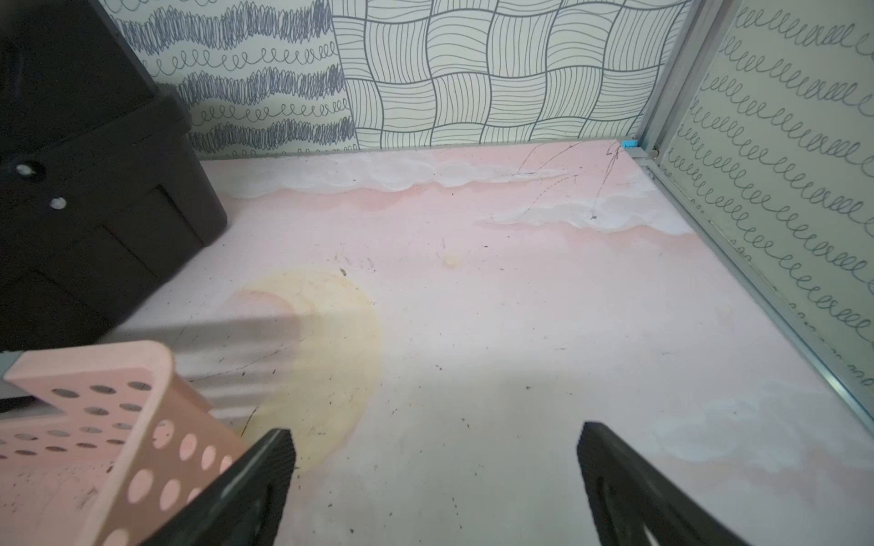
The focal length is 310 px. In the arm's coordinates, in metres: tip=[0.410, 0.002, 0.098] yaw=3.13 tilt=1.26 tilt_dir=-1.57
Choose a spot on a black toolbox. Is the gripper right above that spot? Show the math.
Black toolbox: at (110, 207)
Where the gripper would land: (438, 501)
Error right in the image ≈ -0.210 m
Error up in the image ≈ 0.131 m
Image right, in the arm's axes = (cos(yaw), sin(yaw)) = (cos(3.13), sin(3.13)) = (-1.000, 0.012)
Image up, in the arm's axes = (-sin(yaw), cos(yaw)) = (-0.012, -1.000)
Move = error right × image right + error up × image up = -0.210 × (-1.000, 0.012) + 0.131 × (-0.012, -1.000) = (0.208, -0.134) m
New position = tip + move = (0.410, 0.002) + (0.208, -0.134) = (0.618, -0.132) m
Length of the move = √(0.208² + (-0.134)²) = 0.247 m
Lined up (within 0.02 m)? 0.247 ≥ 0.02, so no
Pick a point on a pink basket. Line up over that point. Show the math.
Pink basket: at (114, 433)
Where the gripper would land: (438, 501)
Error right in the image ≈ -0.158 m
Error up in the image ≈ 0.019 m
Image right, in the arm's axes = (cos(yaw), sin(yaw)) = (cos(3.13), sin(3.13)) = (-1.000, 0.012)
Image up, in the arm's axes = (-sin(yaw), cos(yaw)) = (-0.012, -1.000)
Move = error right × image right + error up × image up = -0.158 × (-1.000, 0.012) + 0.019 × (-0.012, -1.000) = (0.158, -0.021) m
New position = tip + move = (0.410, 0.002) + (0.158, -0.021) = (0.568, -0.019) m
Length of the move = √(0.158² + (-0.021)²) = 0.159 m
Lined up before moving (within 0.02 m)? 0.159 ≥ 0.02, so no
